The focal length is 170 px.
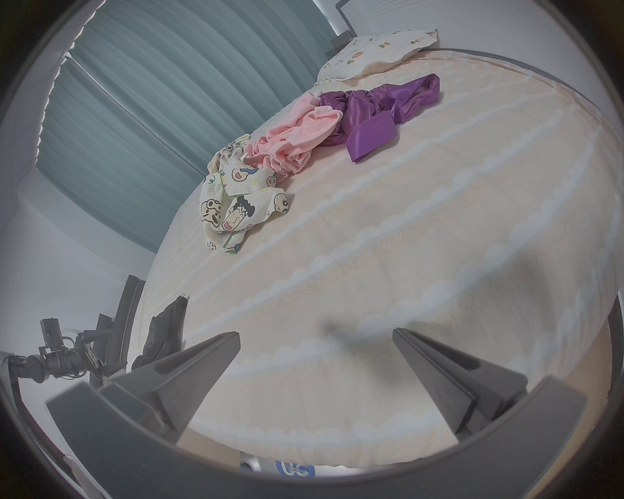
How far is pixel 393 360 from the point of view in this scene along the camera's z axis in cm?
9.8

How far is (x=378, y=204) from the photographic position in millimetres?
168

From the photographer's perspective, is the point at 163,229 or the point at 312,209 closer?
the point at 312,209

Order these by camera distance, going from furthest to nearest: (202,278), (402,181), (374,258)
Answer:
(202,278) > (402,181) > (374,258)

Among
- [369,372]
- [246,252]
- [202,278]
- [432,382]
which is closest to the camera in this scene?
[432,382]

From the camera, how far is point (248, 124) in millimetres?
1186

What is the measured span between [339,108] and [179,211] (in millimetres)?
1473

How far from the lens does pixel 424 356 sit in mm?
57

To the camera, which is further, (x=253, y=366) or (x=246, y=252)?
(x=246, y=252)

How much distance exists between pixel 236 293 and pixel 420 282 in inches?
8.93

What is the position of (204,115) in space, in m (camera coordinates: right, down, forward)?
(-0.885, -1.119, 1.014)

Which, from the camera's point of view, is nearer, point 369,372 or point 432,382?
point 432,382

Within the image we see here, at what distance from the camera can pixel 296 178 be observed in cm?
28.7

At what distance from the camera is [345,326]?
0.13 meters

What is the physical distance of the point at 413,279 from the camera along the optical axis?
0.383ft

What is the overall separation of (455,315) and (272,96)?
1.67 meters

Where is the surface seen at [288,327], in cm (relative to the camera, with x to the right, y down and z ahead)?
(-2.2, 7.6, 15.6)

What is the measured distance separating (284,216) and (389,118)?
0.21 m

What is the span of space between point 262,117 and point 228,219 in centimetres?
145.1

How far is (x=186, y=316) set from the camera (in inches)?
11.37

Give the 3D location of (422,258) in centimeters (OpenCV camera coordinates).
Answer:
(8.9, 0.7, 12.0)

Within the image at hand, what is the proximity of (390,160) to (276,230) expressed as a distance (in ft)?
0.60

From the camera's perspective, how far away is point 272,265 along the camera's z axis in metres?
0.21
